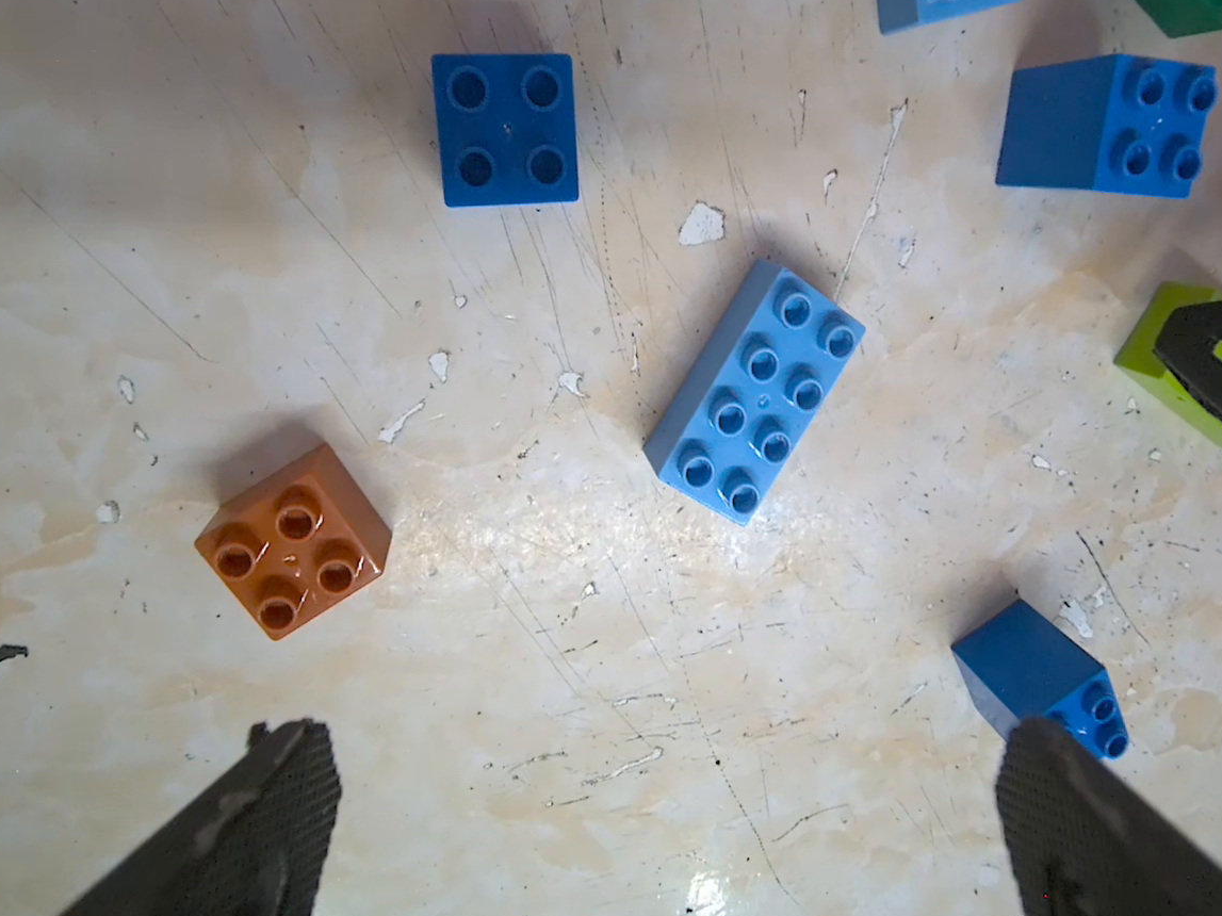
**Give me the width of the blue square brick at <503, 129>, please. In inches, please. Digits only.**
1.2

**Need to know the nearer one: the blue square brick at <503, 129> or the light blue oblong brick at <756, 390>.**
blue square brick

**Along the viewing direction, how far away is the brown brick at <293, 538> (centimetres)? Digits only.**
16.9

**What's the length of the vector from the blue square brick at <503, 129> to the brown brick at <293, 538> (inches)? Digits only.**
4.0

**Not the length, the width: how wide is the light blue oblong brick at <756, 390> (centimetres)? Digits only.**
3.5

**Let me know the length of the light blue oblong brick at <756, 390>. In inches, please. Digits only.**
2.4

